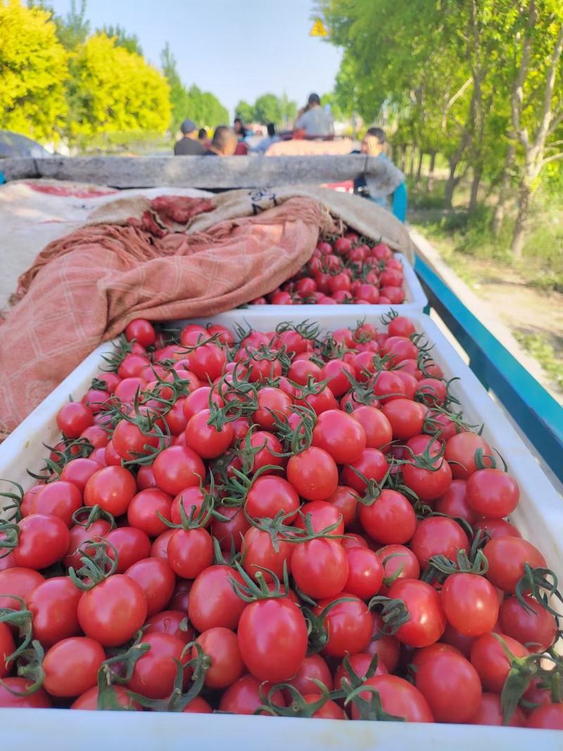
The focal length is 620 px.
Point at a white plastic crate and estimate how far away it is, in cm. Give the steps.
Pixel: (405, 307)
Endpoints: (245, 310), (422, 289)
Apparent span = √((422 − 245)² + (310 − 289)²) = 178 px
Real span ≈ 24.0 cm
Depth = focal length × real span / apparent span = 620 × 24.0 / 178 = 83.6 cm
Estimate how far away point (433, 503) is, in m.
0.539
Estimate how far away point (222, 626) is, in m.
0.465
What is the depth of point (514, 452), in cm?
55.9
